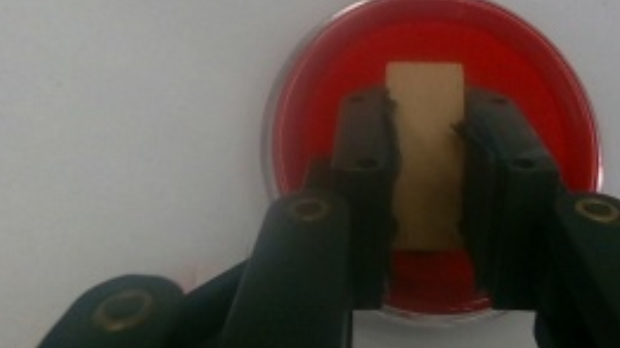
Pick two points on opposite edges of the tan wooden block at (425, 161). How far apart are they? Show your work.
Actual size ≈ 3.5 cm
Endpoints: (425, 62), (425, 249)
Apparent size = 249 − 62 = 187 px
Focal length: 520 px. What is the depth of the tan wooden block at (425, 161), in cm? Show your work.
Depth = focal length × actual size ÷ apparent size = 520 × 3.5 ÷ 187 = 9.7 cm
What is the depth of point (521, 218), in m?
0.075
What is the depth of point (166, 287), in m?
0.063
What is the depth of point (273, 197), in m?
0.125
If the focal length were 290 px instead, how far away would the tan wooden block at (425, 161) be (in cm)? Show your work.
Depth = focal length × actual size ÷ apparent size = 290 × 3.5 ÷ 187 = 5.4 cm
